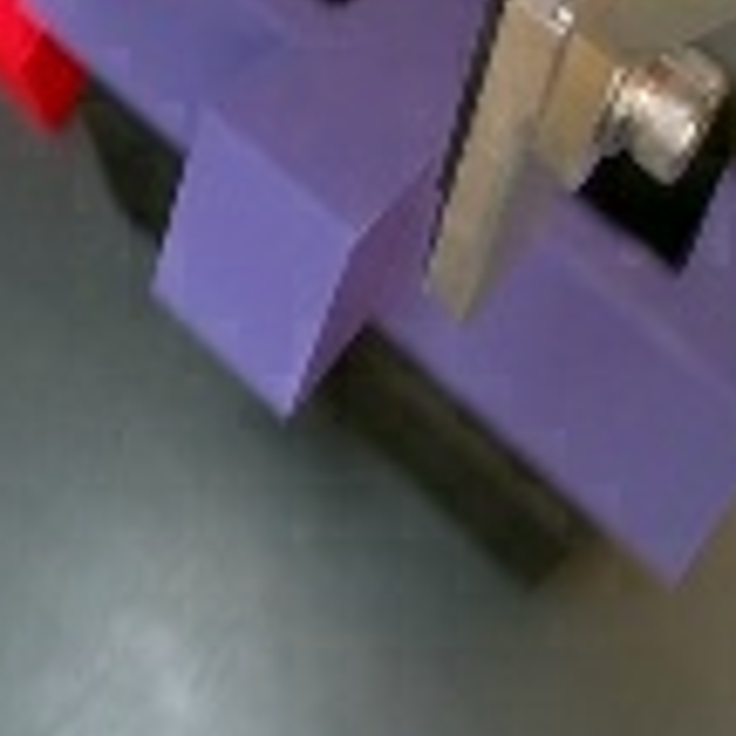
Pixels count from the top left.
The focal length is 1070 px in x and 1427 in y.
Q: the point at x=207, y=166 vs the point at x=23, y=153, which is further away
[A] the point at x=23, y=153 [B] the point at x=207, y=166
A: A
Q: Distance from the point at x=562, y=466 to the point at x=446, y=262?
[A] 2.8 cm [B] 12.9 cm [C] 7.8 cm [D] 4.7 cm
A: C
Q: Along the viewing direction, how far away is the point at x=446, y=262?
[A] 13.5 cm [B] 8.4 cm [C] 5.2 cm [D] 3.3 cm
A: A
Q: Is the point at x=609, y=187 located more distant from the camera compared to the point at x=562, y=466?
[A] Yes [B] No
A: A
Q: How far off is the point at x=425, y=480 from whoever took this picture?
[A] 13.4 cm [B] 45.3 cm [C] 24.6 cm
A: C
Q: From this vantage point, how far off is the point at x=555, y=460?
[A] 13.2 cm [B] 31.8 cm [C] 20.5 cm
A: C
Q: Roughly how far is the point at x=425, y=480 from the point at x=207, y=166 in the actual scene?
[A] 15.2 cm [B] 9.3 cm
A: B
